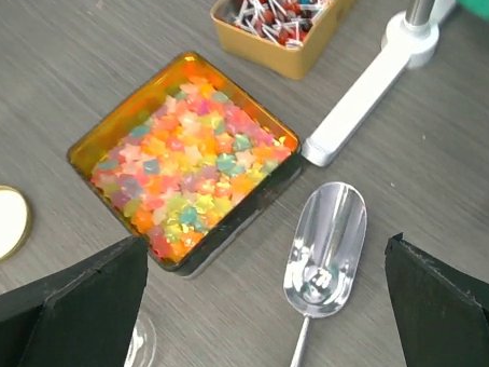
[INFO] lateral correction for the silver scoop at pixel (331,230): Right.
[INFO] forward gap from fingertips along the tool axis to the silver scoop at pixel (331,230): 5.0 in.
